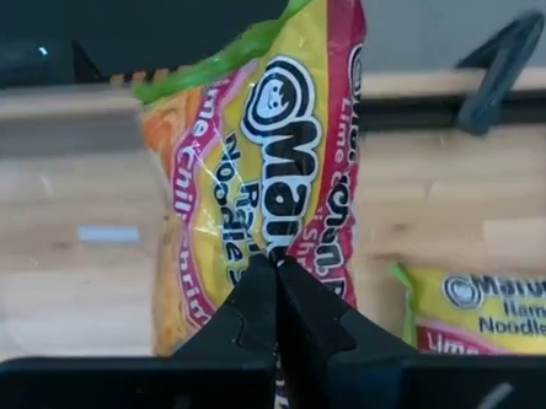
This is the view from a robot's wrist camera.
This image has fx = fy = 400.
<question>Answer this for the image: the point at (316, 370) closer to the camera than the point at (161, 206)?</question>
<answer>Yes</answer>
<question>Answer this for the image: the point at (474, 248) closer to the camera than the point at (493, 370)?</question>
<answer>No</answer>
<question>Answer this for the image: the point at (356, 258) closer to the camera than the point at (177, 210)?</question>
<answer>No</answer>
